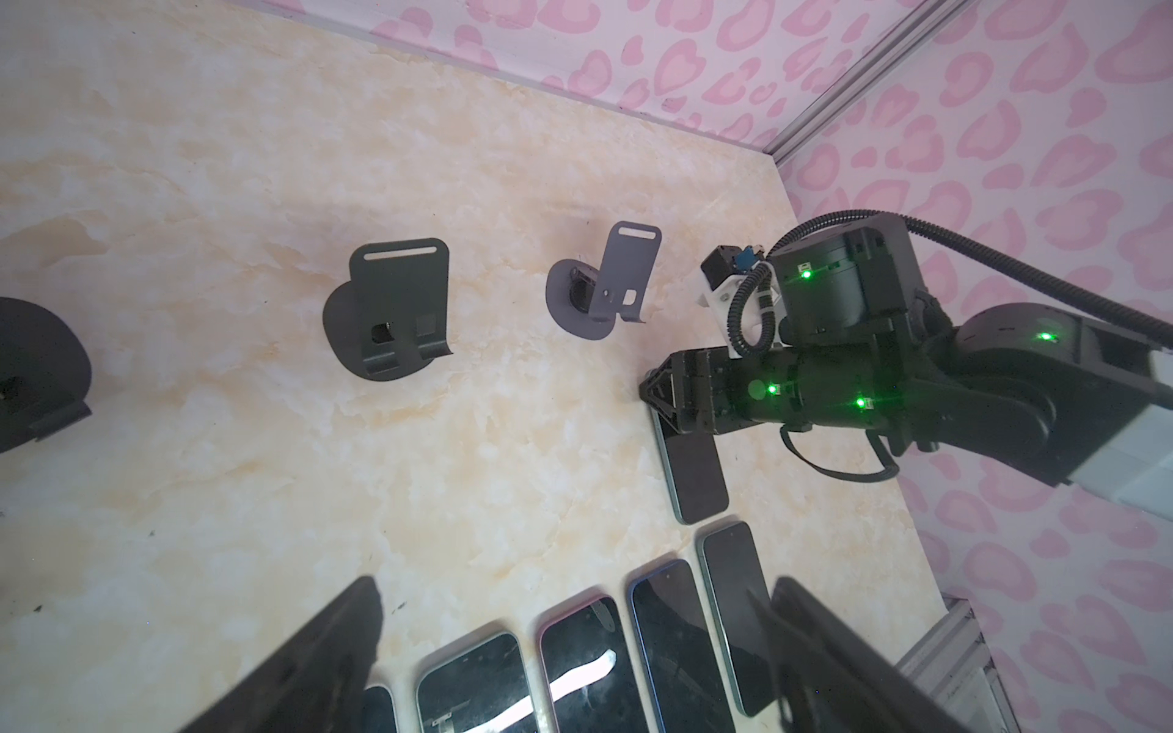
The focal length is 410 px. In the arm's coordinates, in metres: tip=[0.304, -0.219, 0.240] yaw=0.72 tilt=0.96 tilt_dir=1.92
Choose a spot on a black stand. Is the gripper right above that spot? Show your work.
Black stand: at (385, 314)
Going straight down, the gripper lands at: (408, 571)
Gap right in the image ≈ -0.045 m
Gap up in the image ≈ 0.139 m
Image right, in the arm's axes = (cos(yaw), sin(yaw)) = (cos(0.72), sin(0.72)) = (0.752, 0.659)
Image up, in the arm's axes = (-sin(yaw), cos(yaw)) = (-0.659, 0.752)
Move = gap right * image right + gap up * image up = -0.045 * (0.752, 0.659) + 0.139 * (-0.659, 0.752) = (-0.125, 0.075) m
Goal = tip + move = (0.304, -0.219) + (-0.125, 0.075) = (0.179, -0.144) m
Distance to move = sqrt((-0.125)^2 + 0.075^2) = 0.146 m
Lined up (within 0.02 m)? 0.146 >= 0.02, so no
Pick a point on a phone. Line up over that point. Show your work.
Phone: at (690, 706)
Going straight down, the gripper lands at: (408, 571)
Gap right in the image ≈ 0.235 m
Gap up in the image ≈ -0.100 m
Image right, in the arm's axes = (cos(yaw), sin(yaw)) = (cos(0.72), sin(0.72)) = (0.752, 0.659)
Image up, in the arm's axes = (-sin(yaw), cos(yaw)) = (-0.659, 0.752)
Move = gap right * image right + gap up * image up = 0.235 * (0.752, 0.659) + (-0.100) * (-0.659, 0.752) = (0.243, 0.080) m
Goal = tip + move = (0.304, -0.219) + (0.243, 0.080) = (0.547, -0.139) m
Distance to move = sqrt(0.243^2 + 0.080^2) = 0.256 m
Lined up before moving (within 0.02 m)? 0.256 >= 0.02, so no
